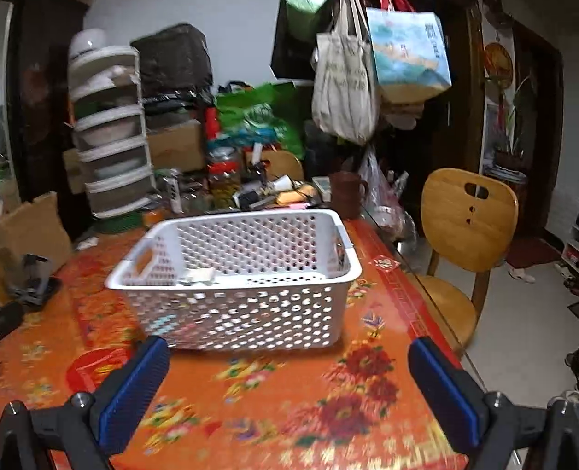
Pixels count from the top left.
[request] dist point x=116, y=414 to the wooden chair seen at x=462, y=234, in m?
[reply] The direct distance between point x=116, y=414 and the wooden chair seen at x=462, y=234 works out to 1.114 m.
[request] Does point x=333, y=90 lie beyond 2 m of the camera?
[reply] No.
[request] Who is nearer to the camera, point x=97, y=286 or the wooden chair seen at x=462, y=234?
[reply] Looking at point x=97, y=286 and the wooden chair seen at x=462, y=234, the camera sits closer to point x=97, y=286.
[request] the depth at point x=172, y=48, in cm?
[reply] Measured from the camera, point x=172, y=48 is 100.3 cm away.
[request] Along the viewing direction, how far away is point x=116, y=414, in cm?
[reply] Point x=116, y=414 sits 5.9 cm from the camera.
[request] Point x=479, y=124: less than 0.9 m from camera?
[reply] No.
